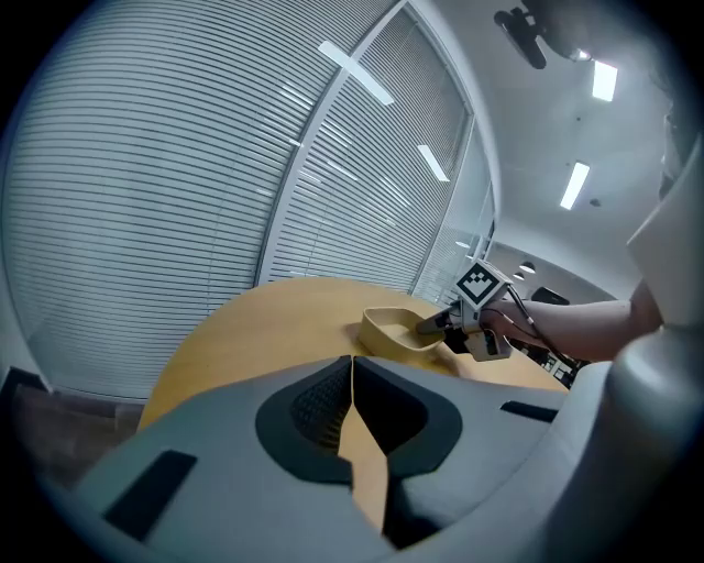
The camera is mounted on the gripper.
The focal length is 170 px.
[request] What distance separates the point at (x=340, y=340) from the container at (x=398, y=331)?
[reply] 15.1 cm.
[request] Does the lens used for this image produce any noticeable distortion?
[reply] Yes, the wide-angle lens visibly curves straight lines and leaves the corners dark.
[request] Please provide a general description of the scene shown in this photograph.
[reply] The photograph shows an indoor room with a light wooden table beside large glass panels covered by horizontal blinds. A person's arm reaches in from the right, holding a device that bears a black and white square marker, near a yellowish open container on the table. The dark fingers of a gripper are visible in the foreground.
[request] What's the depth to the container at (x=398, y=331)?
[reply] 34.1 cm.
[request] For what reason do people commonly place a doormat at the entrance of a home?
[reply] It allows people to wipe dirt and moisture from their shoes before entering.
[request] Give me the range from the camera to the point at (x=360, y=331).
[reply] 27.5 cm.
